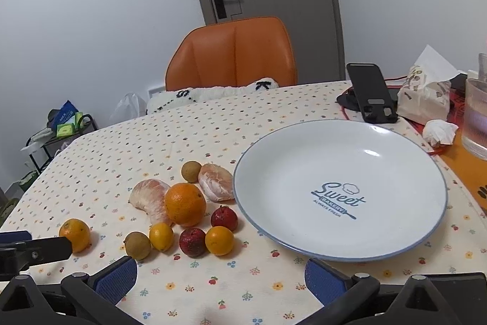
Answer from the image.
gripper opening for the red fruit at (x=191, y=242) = 0.02 metres
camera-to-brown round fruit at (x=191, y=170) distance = 0.32 metres
